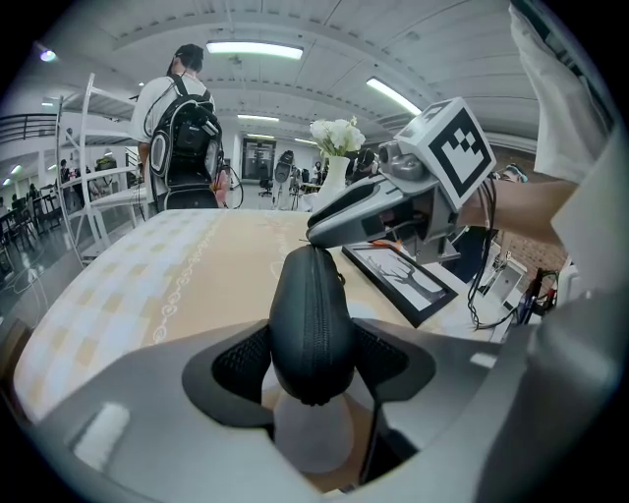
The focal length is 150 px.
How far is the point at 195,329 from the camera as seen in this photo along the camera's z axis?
0.12m

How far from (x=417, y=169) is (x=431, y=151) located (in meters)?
0.02

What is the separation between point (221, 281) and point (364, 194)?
21.9 cm

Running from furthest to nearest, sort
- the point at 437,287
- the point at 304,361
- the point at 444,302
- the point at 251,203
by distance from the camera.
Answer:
the point at 251,203 → the point at 437,287 → the point at 444,302 → the point at 304,361

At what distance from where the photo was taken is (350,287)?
0.22 meters

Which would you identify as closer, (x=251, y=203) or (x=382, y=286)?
(x=382, y=286)

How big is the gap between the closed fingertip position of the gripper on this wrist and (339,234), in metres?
0.08

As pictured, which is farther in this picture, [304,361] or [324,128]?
[324,128]

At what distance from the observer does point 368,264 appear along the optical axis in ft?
0.87

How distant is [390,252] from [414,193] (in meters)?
0.26

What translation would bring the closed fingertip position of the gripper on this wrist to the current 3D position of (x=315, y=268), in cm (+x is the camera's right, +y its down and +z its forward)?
(-0.3, -3.5, 1.3)

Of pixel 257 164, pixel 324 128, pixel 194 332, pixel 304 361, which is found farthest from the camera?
pixel 257 164

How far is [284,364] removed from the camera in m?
0.08

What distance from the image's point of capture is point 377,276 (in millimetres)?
234

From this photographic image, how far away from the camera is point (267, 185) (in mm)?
4677

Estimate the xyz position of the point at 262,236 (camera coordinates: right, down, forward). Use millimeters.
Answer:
(-107, -25, 326)

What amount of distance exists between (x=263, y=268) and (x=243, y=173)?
5.63m

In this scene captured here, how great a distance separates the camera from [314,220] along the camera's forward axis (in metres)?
0.18

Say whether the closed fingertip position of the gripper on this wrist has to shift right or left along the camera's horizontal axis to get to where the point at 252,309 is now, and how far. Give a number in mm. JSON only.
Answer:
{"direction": "left", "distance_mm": 74}

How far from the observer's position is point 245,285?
0.19 m

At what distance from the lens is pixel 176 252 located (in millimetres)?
213

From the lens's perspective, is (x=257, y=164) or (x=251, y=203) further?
(x=257, y=164)

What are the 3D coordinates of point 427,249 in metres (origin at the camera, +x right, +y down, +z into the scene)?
(0.129, 0.002, 0.139)

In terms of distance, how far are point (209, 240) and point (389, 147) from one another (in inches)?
13.18

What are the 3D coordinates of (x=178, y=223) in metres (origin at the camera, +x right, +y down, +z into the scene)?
(-0.352, -0.064, 0.315)

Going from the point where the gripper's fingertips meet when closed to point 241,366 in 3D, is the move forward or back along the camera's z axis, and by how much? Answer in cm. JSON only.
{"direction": "back", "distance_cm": 4.3}

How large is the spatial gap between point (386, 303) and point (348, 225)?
0.472 feet
